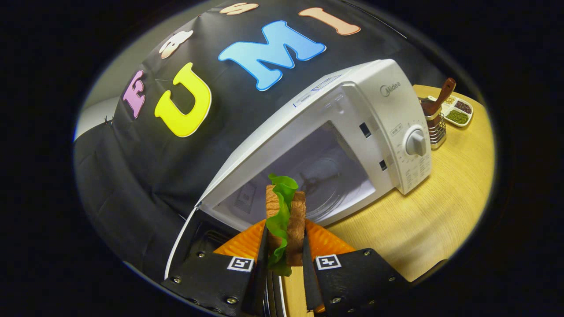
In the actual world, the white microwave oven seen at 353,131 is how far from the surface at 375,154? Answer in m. About 0.056 metres.
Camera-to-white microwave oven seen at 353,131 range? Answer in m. About 0.149 metres.
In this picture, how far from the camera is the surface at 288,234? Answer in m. About 0.108 metres.
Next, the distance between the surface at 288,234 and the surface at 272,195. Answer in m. About 0.045 metres.
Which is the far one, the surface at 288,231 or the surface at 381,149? The surface at 381,149.
